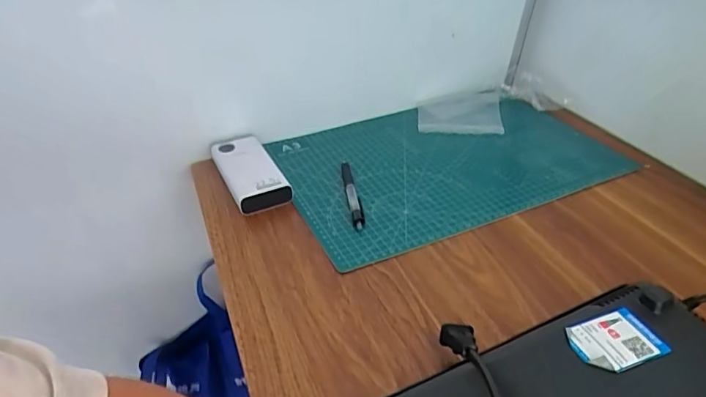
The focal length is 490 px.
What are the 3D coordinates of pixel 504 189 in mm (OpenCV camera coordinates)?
(190, -11, 613)

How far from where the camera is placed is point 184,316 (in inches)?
34.84

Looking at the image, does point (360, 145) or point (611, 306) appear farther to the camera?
point (360, 145)

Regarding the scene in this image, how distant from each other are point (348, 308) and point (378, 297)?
0.108ft

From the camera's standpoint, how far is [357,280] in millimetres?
503

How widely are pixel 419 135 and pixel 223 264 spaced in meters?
0.37

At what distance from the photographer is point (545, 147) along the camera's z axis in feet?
2.34

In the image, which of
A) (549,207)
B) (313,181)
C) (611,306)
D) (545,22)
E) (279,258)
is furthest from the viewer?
(545,22)

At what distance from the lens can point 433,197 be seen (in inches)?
24.11

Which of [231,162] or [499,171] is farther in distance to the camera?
[231,162]

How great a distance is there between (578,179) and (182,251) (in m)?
0.62

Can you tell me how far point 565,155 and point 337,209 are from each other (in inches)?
13.59

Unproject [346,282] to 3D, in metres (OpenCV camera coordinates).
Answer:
(-0.006, 0.085, 0.499)

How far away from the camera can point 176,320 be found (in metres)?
0.89

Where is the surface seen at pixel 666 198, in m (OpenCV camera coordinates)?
(0.402, 0.000, 0.630)

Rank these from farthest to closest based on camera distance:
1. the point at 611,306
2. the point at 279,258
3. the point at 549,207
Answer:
the point at 549,207
the point at 279,258
the point at 611,306

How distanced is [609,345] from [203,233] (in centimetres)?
60.3

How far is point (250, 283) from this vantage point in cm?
49.9

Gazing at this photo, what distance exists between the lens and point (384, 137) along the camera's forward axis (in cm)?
75.1

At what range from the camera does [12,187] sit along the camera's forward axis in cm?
95.9

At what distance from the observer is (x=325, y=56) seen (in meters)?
0.54

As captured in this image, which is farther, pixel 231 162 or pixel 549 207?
pixel 231 162

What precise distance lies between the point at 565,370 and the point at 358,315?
186 mm
